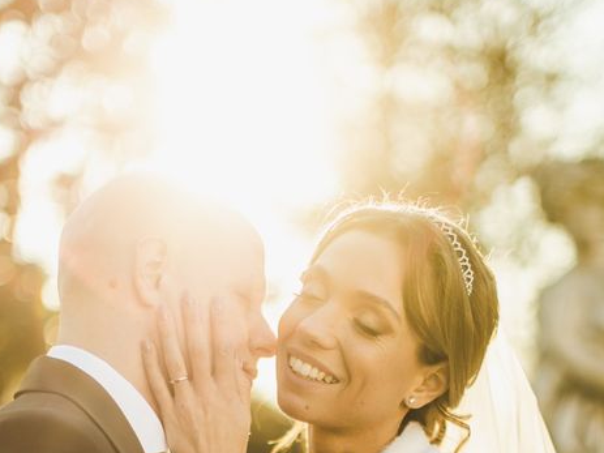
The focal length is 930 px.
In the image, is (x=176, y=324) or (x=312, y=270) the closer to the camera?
(x=176, y=324)

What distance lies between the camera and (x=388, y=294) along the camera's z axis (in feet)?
10.5

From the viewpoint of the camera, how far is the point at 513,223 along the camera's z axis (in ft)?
50.0

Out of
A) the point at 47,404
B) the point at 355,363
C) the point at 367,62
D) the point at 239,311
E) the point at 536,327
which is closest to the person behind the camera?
the point at 47,404

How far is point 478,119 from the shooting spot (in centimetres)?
1529

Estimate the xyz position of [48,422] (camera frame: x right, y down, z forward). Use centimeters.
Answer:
(-57, 44, 207)

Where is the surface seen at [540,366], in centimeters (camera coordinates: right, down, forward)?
(172, 100, 664)

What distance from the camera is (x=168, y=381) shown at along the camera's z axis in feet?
8.47

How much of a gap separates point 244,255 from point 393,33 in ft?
43.2

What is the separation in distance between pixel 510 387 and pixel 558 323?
2859 mm

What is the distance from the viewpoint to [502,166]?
50.2ft

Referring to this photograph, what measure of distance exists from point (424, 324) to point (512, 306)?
9933 mm

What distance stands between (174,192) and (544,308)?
4.57 m

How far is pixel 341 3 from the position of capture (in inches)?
605

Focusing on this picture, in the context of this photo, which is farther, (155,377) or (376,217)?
(376,217)

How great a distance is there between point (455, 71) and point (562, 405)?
32.0 ft

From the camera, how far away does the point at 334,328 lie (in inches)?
126

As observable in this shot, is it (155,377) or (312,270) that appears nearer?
(155,377)

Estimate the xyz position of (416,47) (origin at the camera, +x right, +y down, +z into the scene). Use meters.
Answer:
(1.89, -2.93, 15.32)

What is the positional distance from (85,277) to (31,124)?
29.1ft

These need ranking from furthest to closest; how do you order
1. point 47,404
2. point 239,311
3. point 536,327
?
point 536,327, point 239,311, point 47,404

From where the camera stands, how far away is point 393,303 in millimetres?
3207

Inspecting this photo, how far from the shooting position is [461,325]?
3.28 meters
